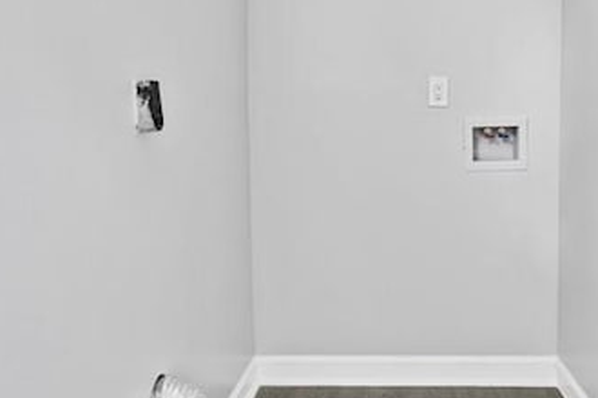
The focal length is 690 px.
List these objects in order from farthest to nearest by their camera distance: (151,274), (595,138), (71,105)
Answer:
(595,138) > (151,274) > (71,105)

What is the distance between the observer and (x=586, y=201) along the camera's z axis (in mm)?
2422

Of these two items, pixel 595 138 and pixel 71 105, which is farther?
pixel 595 138

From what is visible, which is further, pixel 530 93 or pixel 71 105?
pixel 530 93

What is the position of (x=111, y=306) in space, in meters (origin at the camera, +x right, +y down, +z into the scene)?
(-0.38, 0.22, 1.51)

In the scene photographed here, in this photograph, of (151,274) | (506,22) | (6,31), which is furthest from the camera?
(506,22)

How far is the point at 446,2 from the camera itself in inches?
108

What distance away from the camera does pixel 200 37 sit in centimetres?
214

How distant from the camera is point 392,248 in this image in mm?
2914

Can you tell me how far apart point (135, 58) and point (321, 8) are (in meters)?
1.37

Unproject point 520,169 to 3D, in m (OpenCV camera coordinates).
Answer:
(0.93, -0.12, 2.79)

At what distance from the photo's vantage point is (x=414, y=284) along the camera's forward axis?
2.92m

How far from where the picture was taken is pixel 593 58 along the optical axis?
230 cm

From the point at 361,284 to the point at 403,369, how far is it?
15.7 inches

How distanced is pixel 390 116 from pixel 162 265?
4.41ft

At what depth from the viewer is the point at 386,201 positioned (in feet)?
9.50

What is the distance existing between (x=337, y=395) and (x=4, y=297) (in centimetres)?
199

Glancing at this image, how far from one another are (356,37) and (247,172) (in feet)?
2.38

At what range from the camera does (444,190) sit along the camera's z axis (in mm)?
2857

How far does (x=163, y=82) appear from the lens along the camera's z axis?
1.83 metres

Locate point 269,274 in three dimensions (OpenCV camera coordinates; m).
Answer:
(-0.12, 0.31, 2.99)

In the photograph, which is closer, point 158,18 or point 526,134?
point 158,18

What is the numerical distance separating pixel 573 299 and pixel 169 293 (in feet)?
5.21
